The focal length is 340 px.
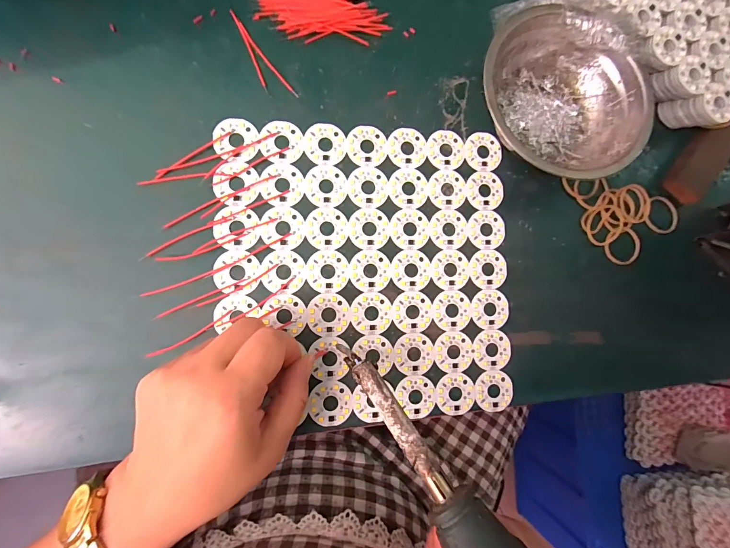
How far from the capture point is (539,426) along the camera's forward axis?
37.20 inches

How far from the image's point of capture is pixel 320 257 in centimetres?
24.6

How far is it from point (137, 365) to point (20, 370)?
7.0cm

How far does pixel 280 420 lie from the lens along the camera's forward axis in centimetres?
19.8

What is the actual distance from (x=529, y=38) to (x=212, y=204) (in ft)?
0.868

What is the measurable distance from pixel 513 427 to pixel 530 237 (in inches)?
10.42

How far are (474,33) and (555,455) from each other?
3.249 ft

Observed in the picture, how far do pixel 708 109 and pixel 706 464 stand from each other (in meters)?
0.857

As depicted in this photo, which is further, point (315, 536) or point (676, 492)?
point (676, 492)

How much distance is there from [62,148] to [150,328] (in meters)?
0.130

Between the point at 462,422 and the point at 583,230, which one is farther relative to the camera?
the point at 462,422

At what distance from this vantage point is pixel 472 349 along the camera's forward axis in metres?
0.260

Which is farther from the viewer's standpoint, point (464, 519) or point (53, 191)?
point (53, 191)

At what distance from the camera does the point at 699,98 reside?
0.277 metres

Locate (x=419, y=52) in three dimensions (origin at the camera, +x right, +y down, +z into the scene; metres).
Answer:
(0.043, -0.172, 0.271)

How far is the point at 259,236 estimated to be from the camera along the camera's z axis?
0.240 m

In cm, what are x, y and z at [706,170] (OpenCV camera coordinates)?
(28.1, -8.4, 28.3)

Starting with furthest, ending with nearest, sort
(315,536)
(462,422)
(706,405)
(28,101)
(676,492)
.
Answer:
(706,405)
(676,492)
(462,422)
(315,536)
(28,101)

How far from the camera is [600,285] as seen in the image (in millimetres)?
284

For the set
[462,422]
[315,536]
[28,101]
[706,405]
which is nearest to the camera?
[28,101]

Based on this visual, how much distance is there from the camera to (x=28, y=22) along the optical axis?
224 millimetres

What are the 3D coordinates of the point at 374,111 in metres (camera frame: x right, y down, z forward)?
(0.007, -0.122, 0.261)

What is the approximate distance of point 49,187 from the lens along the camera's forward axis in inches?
8.82
